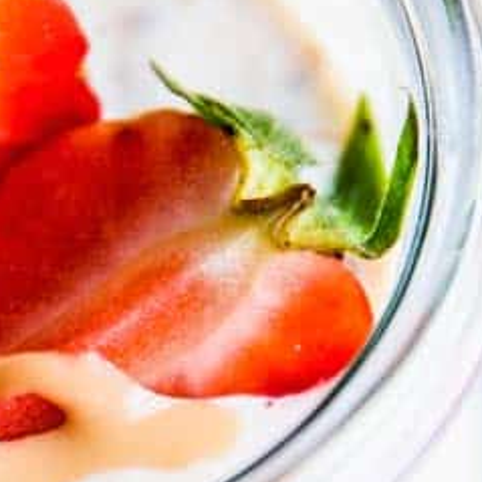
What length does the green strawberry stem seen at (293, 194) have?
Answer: 2.1 cm
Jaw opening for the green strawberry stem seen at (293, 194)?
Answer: 1.2 cm
